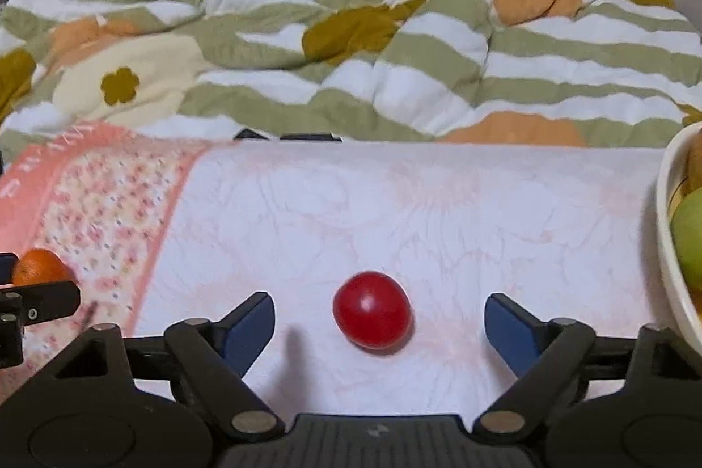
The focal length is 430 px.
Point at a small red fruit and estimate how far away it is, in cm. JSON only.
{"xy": [371, 310], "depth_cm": 16.6}
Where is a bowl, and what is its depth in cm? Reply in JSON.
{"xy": [680, 321], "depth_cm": 15.1}
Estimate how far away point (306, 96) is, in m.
0.547
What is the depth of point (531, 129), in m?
0.446
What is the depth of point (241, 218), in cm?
21.9
